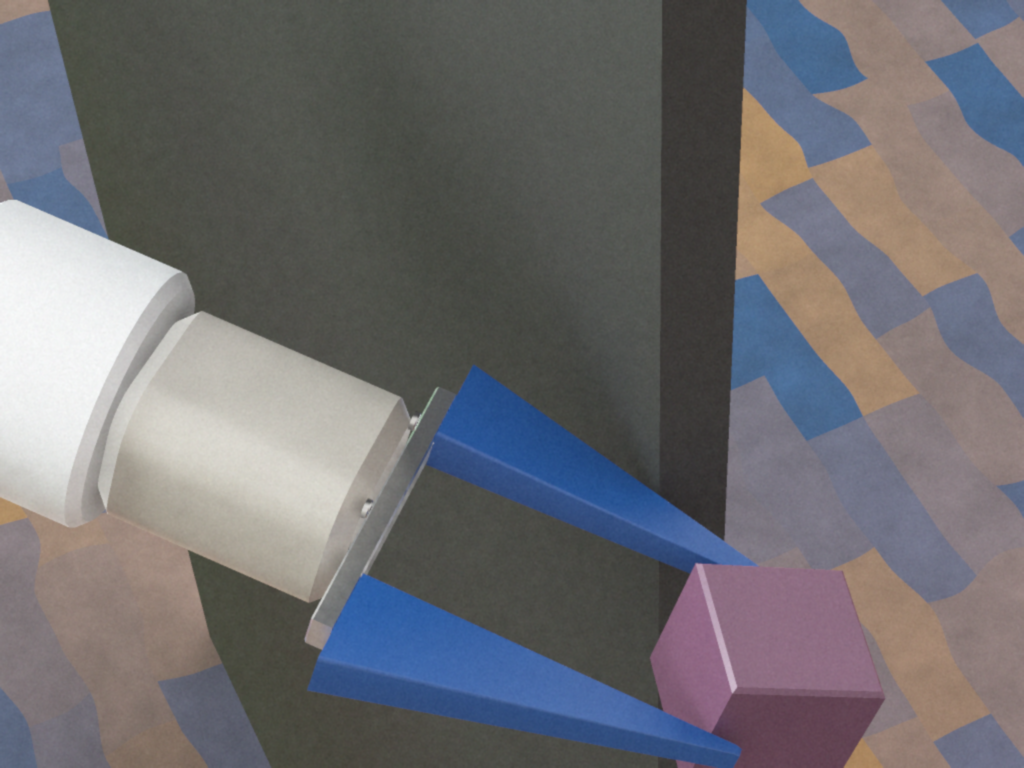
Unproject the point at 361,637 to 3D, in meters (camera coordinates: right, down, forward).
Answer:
(-0.035, 0.059, 0.546)

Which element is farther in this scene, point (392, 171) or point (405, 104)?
point (392, 171)

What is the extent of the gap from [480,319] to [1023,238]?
1.536 meters

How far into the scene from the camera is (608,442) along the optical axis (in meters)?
0.636

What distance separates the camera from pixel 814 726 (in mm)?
563

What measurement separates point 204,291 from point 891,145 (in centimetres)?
115.7

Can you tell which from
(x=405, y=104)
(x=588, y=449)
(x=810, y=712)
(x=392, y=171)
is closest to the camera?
(x=810, y=712)

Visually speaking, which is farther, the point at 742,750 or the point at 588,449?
the point at 588,449

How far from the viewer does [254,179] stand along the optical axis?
0.986 m

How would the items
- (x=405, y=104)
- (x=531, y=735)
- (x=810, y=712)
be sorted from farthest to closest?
(x=531, y=735)
(x=405, y=104)
(x=810, y=712)

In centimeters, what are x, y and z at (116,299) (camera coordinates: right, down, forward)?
(-9.4, -2.0, 56.3)

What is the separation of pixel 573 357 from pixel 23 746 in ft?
4.359

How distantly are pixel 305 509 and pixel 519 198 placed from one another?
0.119 m

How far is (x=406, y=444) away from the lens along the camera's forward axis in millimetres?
597

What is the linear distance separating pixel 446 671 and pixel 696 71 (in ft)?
0.494

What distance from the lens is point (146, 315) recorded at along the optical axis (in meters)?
0.563

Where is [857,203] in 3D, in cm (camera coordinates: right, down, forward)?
(32.4, -16.9, 221.0)

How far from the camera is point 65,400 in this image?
0.554 m

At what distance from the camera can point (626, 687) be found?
2.343ft

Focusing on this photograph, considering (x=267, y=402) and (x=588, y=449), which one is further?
(x=588, y=449)

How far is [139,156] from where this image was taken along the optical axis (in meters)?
1.285

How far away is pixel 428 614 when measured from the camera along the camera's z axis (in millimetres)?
557

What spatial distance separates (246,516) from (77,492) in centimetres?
4.1
